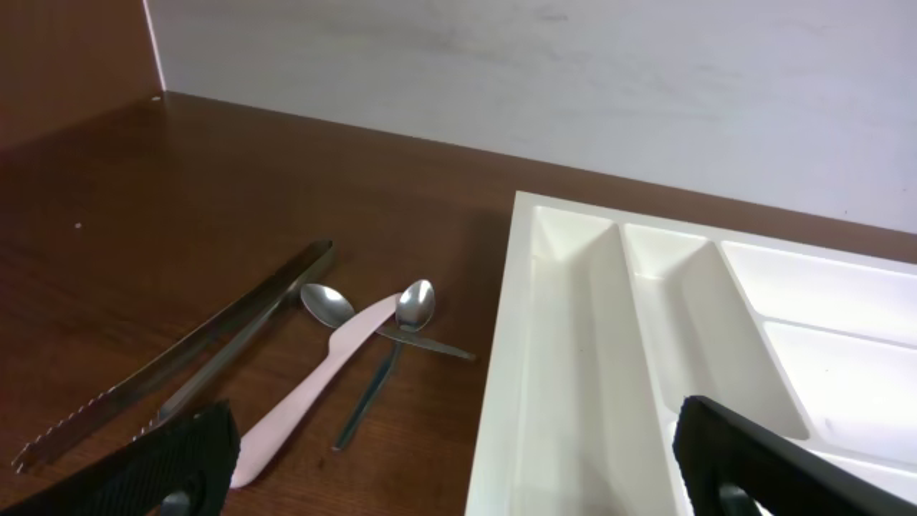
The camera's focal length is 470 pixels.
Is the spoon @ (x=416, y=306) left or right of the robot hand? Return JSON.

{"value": "left"}

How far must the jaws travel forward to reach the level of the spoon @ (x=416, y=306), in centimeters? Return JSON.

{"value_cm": 21.1}

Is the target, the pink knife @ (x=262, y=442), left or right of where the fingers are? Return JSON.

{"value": "left"}

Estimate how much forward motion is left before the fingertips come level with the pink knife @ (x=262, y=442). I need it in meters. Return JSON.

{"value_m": 0.109}

